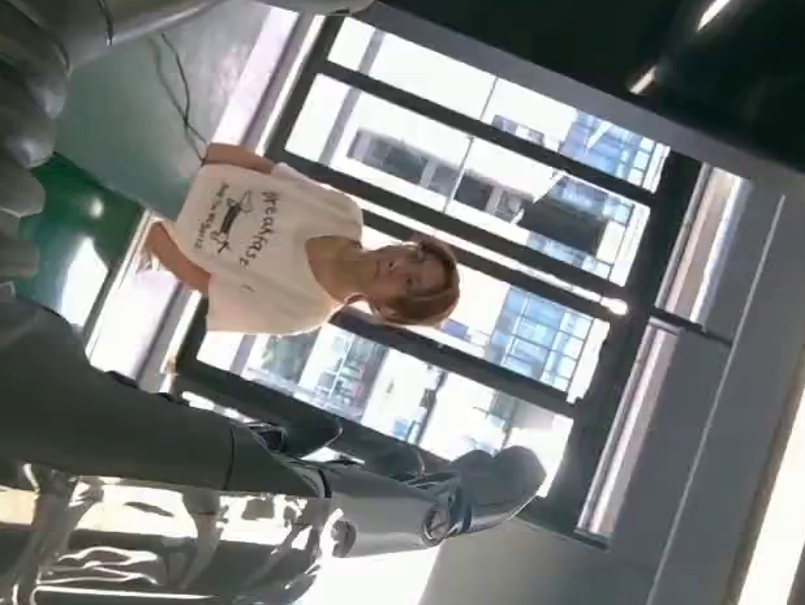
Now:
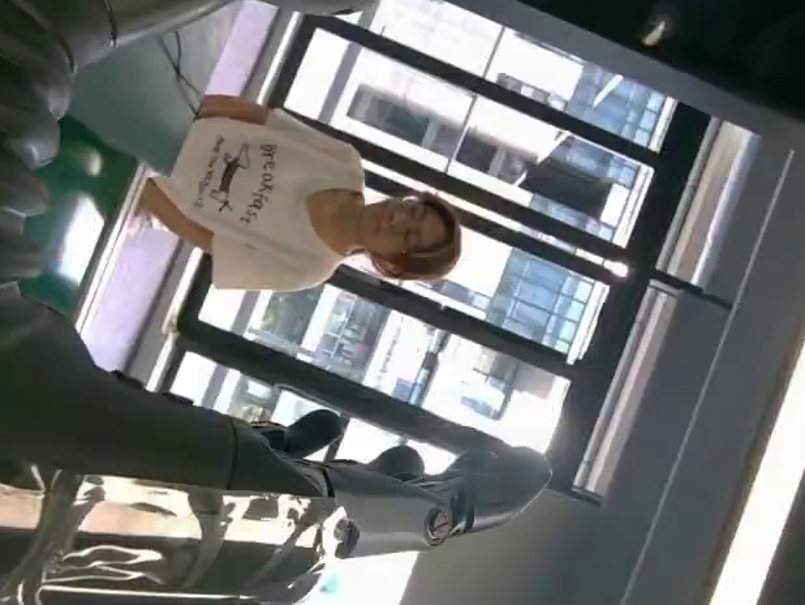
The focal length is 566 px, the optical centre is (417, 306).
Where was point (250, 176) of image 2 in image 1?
[251, 220]
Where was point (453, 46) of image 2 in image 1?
[451, 91]
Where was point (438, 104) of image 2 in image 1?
[435, 146]
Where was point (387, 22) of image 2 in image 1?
[385, 69]
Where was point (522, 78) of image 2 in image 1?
[517, 120]
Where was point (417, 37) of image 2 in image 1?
[415, 81]
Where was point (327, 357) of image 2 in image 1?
[325, 396]
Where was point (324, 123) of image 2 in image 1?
[325, 165]
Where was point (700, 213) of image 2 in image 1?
[696, 251]
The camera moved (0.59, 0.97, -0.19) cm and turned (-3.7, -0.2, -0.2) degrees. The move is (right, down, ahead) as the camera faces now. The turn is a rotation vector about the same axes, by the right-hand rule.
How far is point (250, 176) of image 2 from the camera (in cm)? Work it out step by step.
Match in image 1: (251, 220)
Lens distortion: small
Without the rotation = (251, 220) rotated by (3.7, 0.2, 0.2) degrees = (252, 182)
Shift in y = 182 - 176 = 6 px, too small to triangulate
Depth by eye: about 126.5 cm
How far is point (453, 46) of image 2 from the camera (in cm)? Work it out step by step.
Match in image 1: (451, 91)
Lens distortion: small
Without the rotation = (451, 91) rotated by (3.7, 0.2, 0.2) degrees = (455, 48)
Shift in x = 455 - 453 = 2 px, too small to triangulate
Depth by eye: about 305.0 cm
